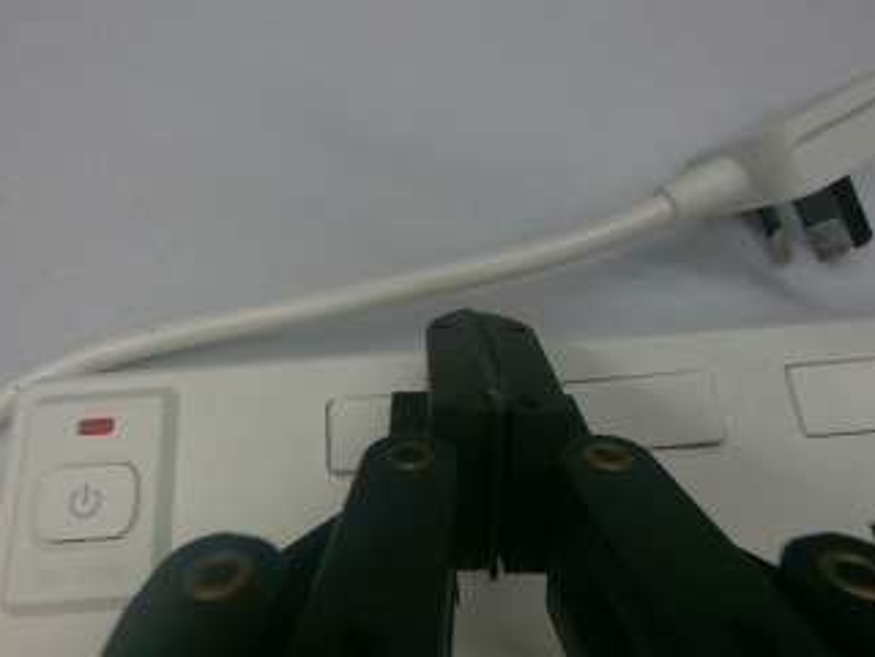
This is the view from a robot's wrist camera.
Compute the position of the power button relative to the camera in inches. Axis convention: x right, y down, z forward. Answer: [-2.4, 1.2, 4.2]
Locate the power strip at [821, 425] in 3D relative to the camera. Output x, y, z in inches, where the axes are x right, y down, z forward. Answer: [2.9, 0.7, 4.3]
